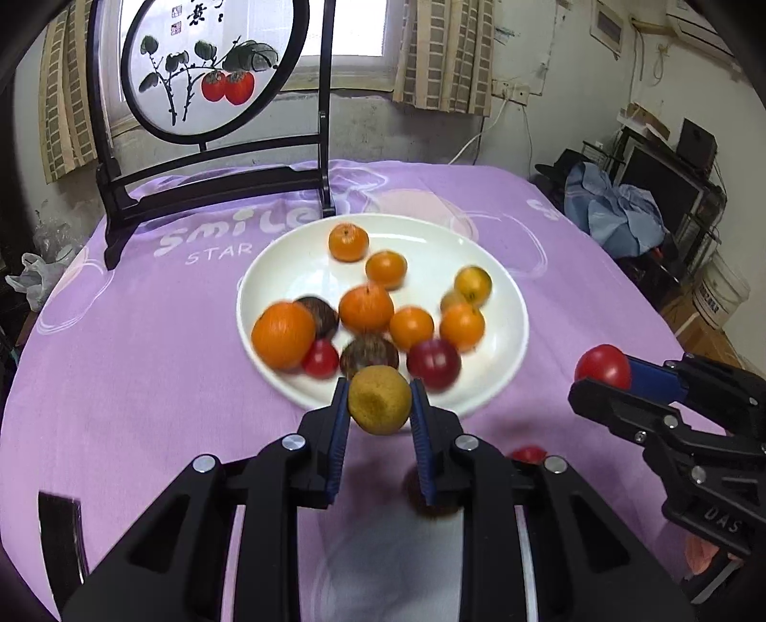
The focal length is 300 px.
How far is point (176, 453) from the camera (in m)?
0.160
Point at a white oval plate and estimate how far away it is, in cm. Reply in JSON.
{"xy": [296, 266], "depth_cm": 29.0}
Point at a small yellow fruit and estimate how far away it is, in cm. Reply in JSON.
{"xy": [472, 282], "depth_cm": 25.7}
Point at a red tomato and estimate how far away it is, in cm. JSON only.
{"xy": [320, 363], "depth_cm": 19.8}
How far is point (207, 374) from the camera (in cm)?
20.7
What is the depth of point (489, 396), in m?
0.180
